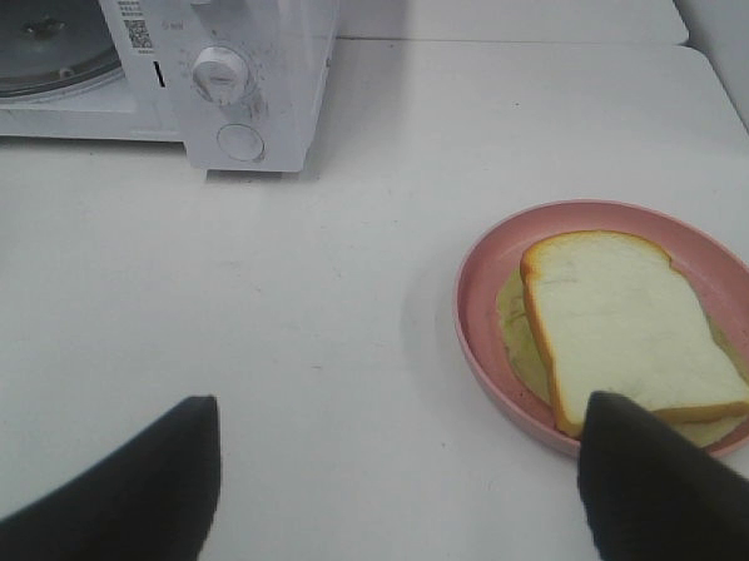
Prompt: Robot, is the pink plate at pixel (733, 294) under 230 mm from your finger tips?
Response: no

